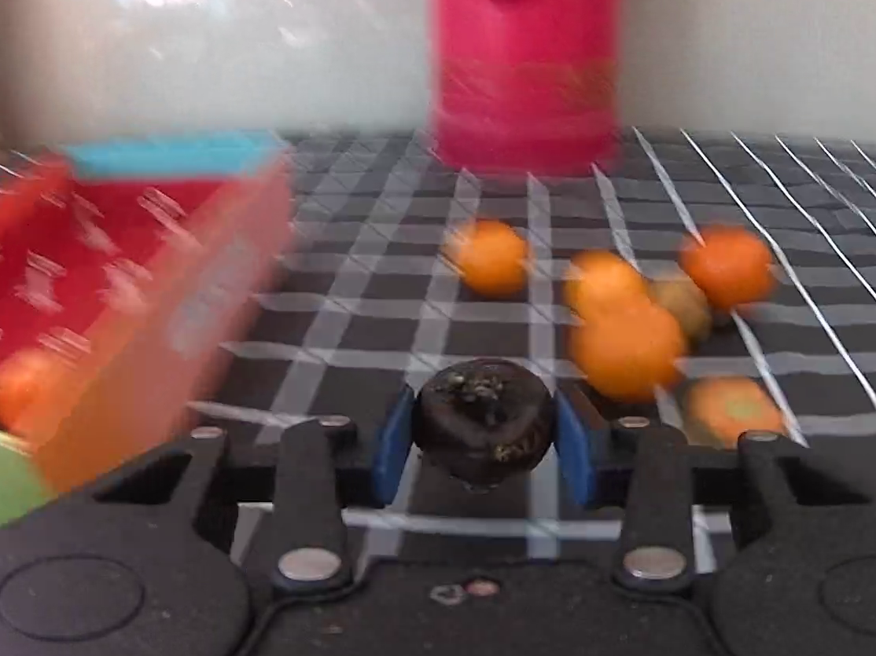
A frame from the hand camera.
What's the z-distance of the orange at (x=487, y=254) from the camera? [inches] 10.3 in
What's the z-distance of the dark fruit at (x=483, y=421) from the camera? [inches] 4.6 in
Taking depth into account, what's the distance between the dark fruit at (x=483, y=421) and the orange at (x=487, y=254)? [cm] 14.8 cm
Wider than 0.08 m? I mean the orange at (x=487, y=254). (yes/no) no
